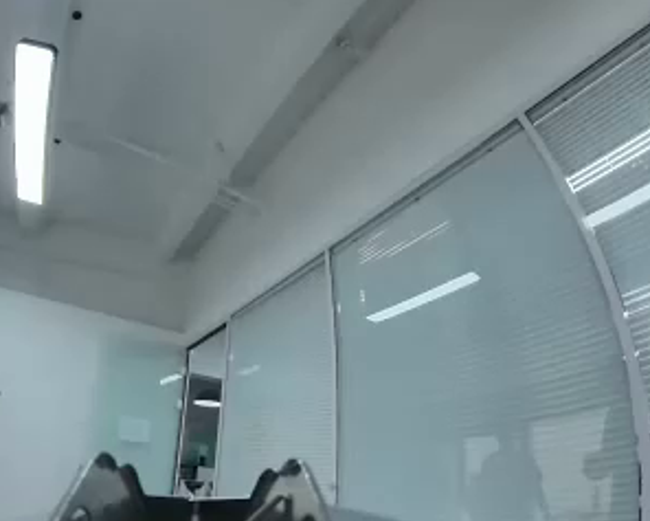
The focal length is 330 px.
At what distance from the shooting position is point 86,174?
2.320 metres

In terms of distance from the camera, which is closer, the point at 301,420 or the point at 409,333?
the point at 409,333

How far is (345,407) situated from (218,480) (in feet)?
3.717

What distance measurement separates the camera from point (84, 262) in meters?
2.717

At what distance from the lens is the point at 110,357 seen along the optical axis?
7.863ft

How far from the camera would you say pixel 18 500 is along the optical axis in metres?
1.315

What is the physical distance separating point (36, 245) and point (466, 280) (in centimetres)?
346.4

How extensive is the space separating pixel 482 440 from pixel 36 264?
352.8 cm

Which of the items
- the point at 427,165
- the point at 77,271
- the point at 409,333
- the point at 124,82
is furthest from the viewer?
the point at 77,271

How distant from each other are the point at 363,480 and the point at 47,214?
3.452 metres

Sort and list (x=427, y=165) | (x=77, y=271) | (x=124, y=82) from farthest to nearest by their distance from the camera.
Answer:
(x=77, y=271)
(x=124, y=82)
(x=427, y=165)

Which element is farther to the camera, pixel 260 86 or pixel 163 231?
pixel 163 231

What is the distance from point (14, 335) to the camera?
1899 mm

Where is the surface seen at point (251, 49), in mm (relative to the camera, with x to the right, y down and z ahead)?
(-338, -1246, 1855)

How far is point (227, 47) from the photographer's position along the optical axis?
1815 millimetres

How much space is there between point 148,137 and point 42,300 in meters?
1.746

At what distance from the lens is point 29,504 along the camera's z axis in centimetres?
135.7

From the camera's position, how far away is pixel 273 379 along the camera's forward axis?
179.4cm

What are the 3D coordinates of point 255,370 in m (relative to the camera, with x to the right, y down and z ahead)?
(-0.400, 0.670, 1.949)

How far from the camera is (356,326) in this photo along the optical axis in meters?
1.512

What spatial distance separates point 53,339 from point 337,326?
2.409 m

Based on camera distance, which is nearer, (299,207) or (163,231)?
(299,207)

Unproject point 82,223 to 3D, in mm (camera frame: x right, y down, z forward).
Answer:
(-2357, -495, 2770)
